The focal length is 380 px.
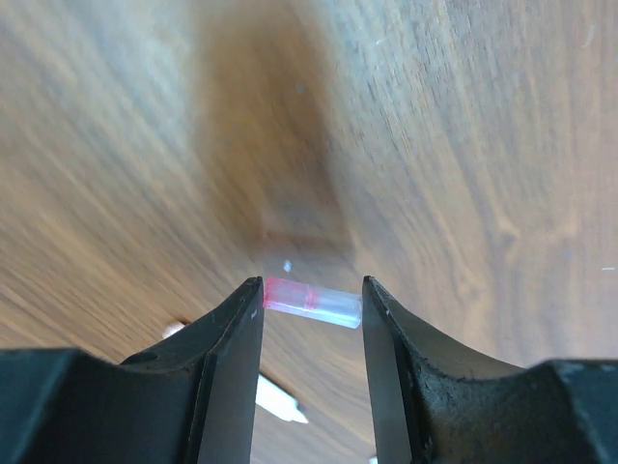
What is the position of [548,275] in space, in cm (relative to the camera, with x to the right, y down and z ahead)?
(11.5, 1.9, 18.7)

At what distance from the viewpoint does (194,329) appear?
3.60 inches

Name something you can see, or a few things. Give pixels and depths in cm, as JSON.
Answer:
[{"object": "tiny pen cap", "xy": [319, 302], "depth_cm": 14.4}]

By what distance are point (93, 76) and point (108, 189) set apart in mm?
38

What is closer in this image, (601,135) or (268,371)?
(601,135)

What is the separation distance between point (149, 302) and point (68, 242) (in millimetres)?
41

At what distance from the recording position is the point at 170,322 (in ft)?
0.572

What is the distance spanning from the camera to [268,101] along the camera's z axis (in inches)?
4.68

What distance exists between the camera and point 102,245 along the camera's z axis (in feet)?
0.473

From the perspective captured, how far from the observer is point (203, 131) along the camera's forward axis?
0.122 meters

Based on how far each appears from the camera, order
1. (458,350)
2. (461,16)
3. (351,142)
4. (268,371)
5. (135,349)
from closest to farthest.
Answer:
(458,350), (461,16), (351,142), (135,349), (268,371)

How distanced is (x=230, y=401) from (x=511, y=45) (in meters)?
0.129

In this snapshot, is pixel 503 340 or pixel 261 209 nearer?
pixel 261 209

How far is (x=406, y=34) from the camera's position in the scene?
112 mm

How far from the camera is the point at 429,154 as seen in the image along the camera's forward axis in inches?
5.40

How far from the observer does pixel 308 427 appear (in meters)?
0.253

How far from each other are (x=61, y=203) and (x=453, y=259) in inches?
6.21

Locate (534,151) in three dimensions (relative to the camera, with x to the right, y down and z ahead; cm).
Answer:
(8.2, -3.3, 14.2)
